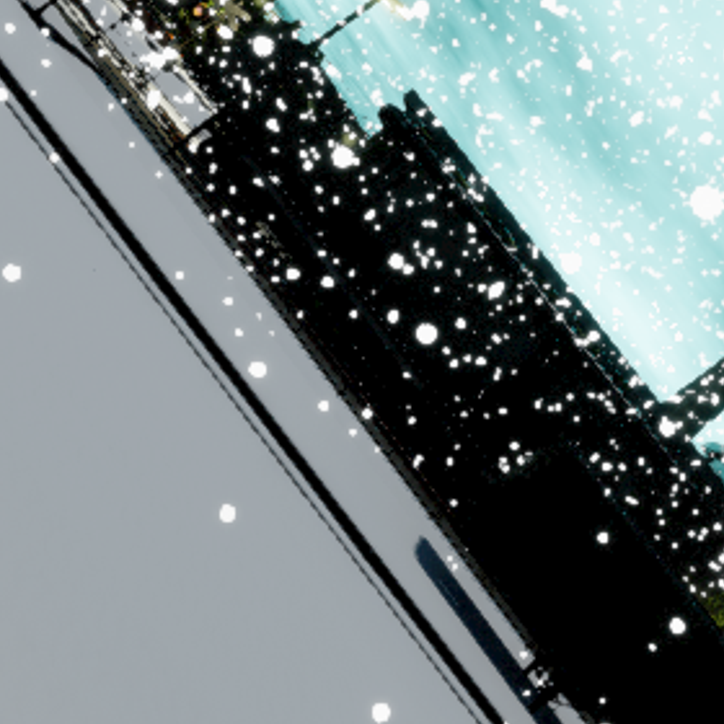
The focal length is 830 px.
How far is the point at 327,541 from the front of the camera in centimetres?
1233

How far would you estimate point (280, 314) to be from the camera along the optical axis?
23.2m

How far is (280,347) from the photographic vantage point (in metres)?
18.7

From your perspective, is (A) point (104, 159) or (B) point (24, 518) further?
(A) point (104, 159)

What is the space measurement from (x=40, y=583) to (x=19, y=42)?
13.4 m

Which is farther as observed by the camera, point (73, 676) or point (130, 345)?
point (130, 345)

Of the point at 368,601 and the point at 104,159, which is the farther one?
the point at 104,159

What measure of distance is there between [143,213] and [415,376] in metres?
14.0

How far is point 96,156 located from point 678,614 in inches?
528

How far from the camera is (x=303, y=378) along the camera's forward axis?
18.6 meters

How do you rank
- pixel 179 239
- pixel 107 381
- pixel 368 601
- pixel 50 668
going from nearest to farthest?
pixel 50 668 < pixel 107 381 < pixel 368 601 < pixel 179 239

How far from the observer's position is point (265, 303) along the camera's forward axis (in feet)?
73.9

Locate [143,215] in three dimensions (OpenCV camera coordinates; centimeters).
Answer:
(-377, -266, 1522)

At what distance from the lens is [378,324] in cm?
2808

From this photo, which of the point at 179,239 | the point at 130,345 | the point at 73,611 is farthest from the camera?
the point at 179,239

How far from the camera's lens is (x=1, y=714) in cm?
461

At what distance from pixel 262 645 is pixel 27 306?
3.98 m

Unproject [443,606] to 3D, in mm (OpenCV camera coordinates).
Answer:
(1565, 4325, 15077)

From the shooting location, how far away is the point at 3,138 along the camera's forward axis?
11.9m

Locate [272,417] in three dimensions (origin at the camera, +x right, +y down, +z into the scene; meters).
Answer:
(-1.30, 0.82, 13.36)

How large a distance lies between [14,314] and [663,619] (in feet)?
40.6

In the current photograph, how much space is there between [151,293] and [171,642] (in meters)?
7.42

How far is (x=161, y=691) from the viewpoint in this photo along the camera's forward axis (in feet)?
19.7
